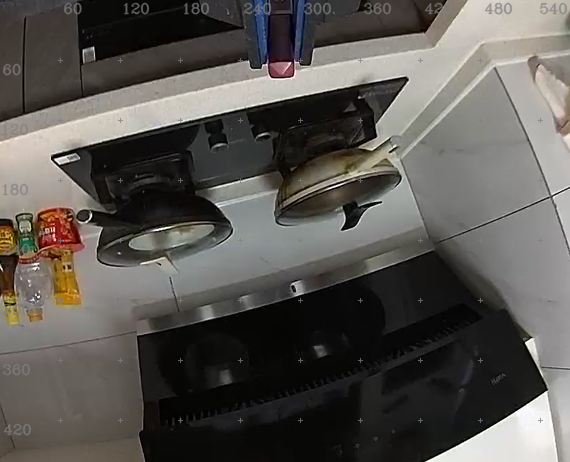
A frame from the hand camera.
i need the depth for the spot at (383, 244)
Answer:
around 130 centimeters
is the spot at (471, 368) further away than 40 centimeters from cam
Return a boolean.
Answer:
true
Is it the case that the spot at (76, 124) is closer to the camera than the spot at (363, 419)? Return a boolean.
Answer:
true
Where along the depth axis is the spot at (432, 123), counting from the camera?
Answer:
around 108 centimeters
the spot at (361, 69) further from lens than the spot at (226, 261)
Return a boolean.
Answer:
false
